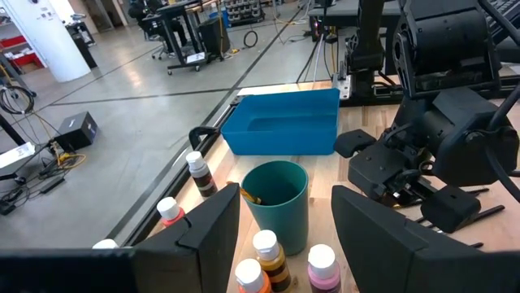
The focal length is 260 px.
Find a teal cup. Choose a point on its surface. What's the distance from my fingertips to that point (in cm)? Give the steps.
Where the fingertips would meet: at (286, 195), depth ≈ 11.0 cm
Teal cup: at (275, 182), depth ≈ 37.7 cm
Ahead = object depth - fingertip depth = 37.7 - 11.0 = 26.7 cm
Right of the fingertips ≈ 0.8 cm
Down from the fingertips ≈ 2.9 cm
Straight-line distance = sqrt(ahead^2 + right^2 + down^2) = sqrt(26.7^2 + 0.8^2 + 2.9^2) = 26.9 cm
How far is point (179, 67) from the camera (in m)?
4.44
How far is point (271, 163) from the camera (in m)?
0.36
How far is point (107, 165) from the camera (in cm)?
244.6
